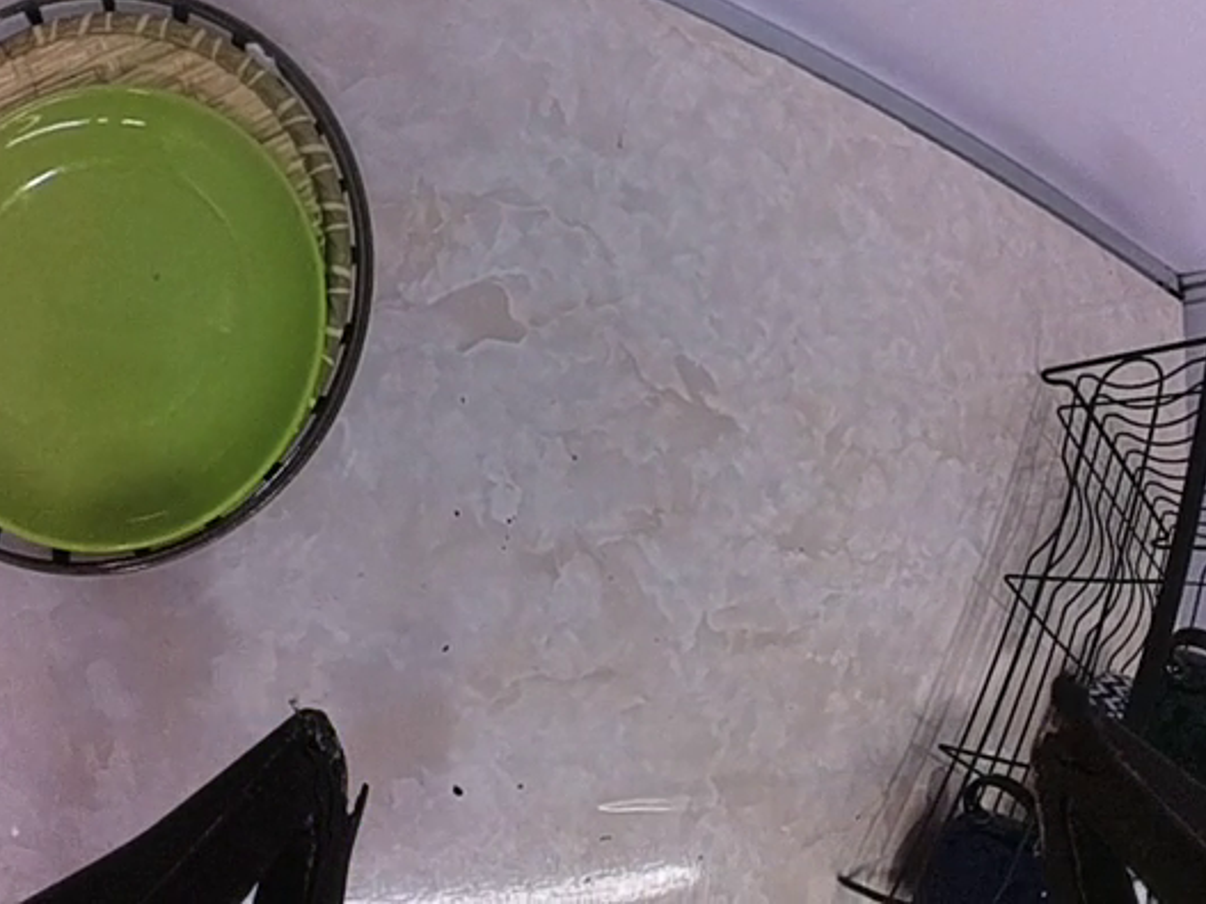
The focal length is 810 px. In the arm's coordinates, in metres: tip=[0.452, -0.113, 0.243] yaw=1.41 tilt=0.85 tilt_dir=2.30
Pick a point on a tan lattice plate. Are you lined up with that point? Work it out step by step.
Tan lattice plate: at (152, 46)
Going straight down, the gripper lands at: (332, 580)
Gap right in the picture ≈ -0.088 m
Gap up in the picture ≈ 0.183 m
Picture right, in the arm's axes = (cos(yaw), sin(yaw)) = (cos(1.41), sin(1.41)) = (0.160, 0.987)
Picture up, in the arm's axes = (-sin(yaw), cos(yaw)) = (-0.987, 0.160)
Move = gap right × picture right + gap up × picture up = -0.088 × (0.160, 0.987) + 0.183 × (-0.987, 0.160) = (-0.195, -0.058) m
New position = tip + move = (0.452, -0.113) + (-0.195, -0.058) = (0.257, -0.171) m
Distance to move = √((-0.195)² + (-0.058)²) = 0.203 m
Lined up (within 0.02 m)? 0.203 ≥ 0.02, so no
